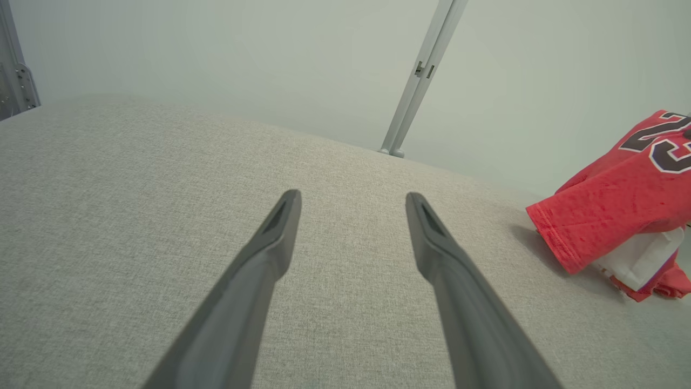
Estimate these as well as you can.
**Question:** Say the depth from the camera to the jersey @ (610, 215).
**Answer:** Looks like 0.28 m.

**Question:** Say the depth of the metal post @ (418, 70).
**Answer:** Looks like 0.67 m.

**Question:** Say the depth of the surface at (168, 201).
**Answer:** Looks like 0.23 m.

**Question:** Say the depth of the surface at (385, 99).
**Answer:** Looks like 0.70 m.

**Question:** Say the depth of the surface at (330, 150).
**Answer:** Looks like 0.41 m.

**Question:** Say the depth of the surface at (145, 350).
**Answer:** Looks like 0.15 m.

